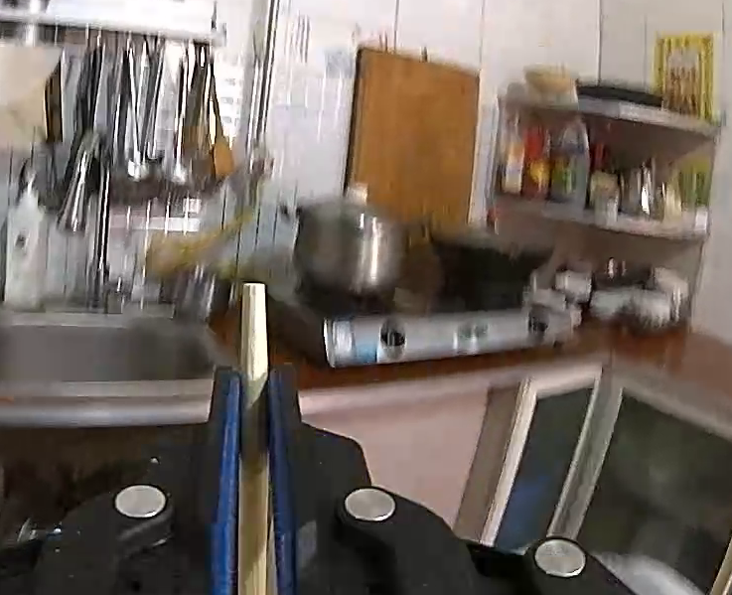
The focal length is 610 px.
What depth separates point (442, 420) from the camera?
4.223 ft

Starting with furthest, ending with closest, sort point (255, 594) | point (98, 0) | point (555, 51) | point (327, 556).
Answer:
point (555, 51) > point (98, 0) > point (255, 594) > point (327, 556)

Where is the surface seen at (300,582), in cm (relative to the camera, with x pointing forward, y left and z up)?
(7.2, 0.7, -3.6)

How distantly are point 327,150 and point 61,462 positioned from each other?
101.3 cm

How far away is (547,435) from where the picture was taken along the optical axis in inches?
56.28

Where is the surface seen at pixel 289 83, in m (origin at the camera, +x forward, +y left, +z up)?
(1.452, 0.181, 0.529)

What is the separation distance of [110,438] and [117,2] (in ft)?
2.994

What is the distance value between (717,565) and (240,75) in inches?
65.22

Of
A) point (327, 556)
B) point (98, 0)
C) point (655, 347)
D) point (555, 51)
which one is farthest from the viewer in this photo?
point (555, 51)

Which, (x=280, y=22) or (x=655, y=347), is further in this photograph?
(x=655, y=347)

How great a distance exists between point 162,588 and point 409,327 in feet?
3.711

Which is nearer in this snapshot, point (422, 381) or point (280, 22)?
point (422, 381)

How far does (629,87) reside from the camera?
1.659m

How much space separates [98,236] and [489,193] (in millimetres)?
1191

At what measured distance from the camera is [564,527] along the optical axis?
1.562m

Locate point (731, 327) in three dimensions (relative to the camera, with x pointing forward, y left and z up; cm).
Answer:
(169.8, -116.8, -12.1)

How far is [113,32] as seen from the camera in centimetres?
113.7

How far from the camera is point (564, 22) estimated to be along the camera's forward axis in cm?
194.8

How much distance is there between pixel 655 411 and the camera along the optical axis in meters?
1.376

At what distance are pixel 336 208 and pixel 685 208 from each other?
120.4 cm

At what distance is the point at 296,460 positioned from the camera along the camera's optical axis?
3.63 inches

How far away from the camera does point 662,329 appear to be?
169.9 centimetres

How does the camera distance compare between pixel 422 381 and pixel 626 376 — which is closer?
pixel 422 381
